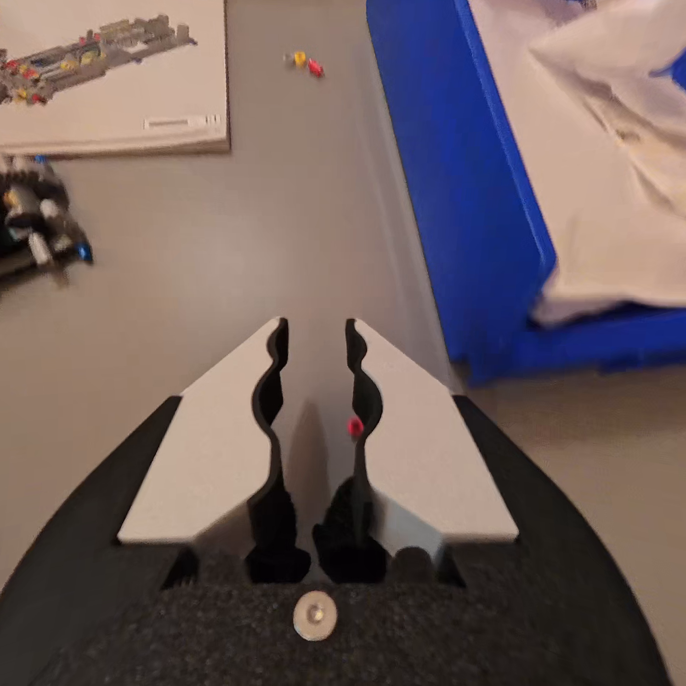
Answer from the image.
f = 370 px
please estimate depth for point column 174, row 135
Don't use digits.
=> twenty-two centimetres
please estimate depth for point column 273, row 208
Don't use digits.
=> twenty-two centimetres
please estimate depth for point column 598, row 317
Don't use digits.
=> seventeen centimetres
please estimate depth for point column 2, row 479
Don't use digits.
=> sixteen centimetres
